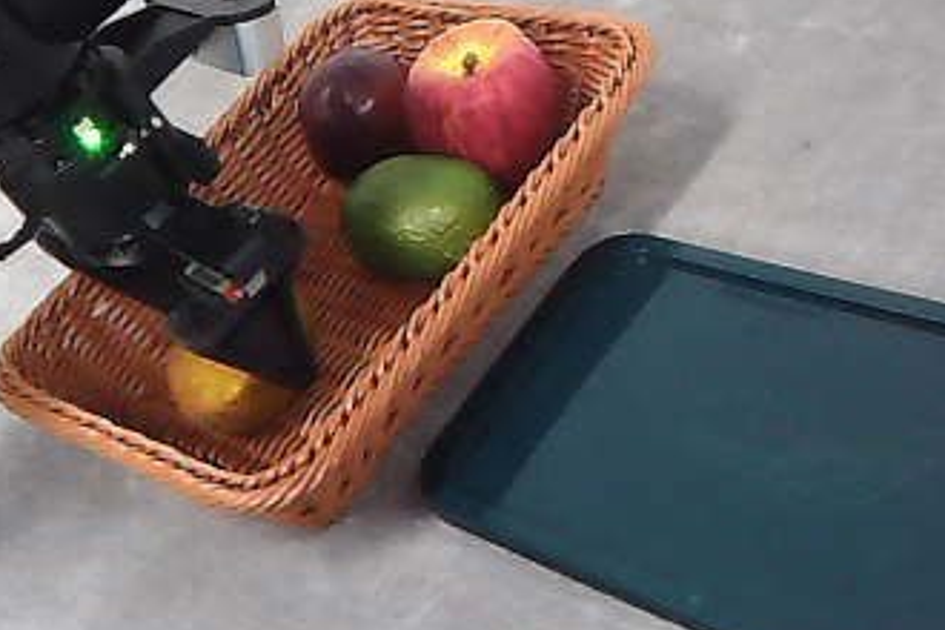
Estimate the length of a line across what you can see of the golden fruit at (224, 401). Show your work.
Real size ≈ 4.8 cm
Edges: (167, 379), (271, 420)
Size in pixels = √((271 - 167)² + (420 - 379)²) = 112 px
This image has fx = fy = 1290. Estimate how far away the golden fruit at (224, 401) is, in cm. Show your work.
Distance from the camera = focal length × real size / size in pixels = 1290 × 4.8 / 112 = 55.3 cm
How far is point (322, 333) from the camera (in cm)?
58.6
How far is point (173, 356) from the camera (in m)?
0.556
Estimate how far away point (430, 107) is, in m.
0.565
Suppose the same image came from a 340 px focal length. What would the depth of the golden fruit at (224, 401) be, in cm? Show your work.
Distance from the camera = focal length × real size / size in pixels = 340 × 4.8 / 112 = 14.6 cm
